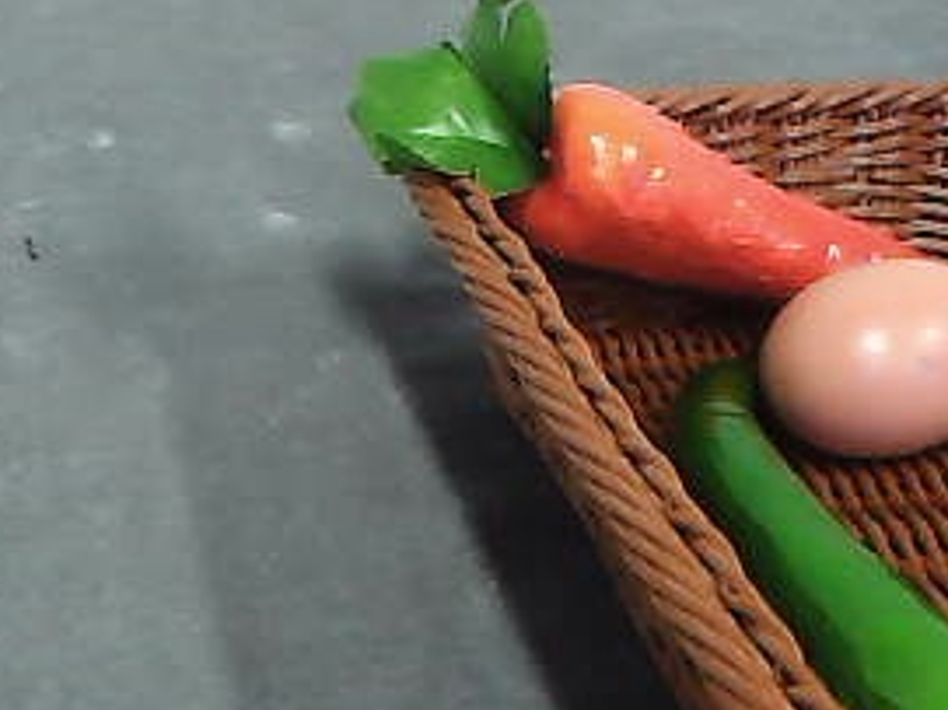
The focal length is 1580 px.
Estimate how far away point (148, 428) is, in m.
0.40
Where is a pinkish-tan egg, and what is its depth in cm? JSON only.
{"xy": [883, 358], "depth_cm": 34.6}
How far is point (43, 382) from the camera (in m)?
0.41
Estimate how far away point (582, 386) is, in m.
0.29
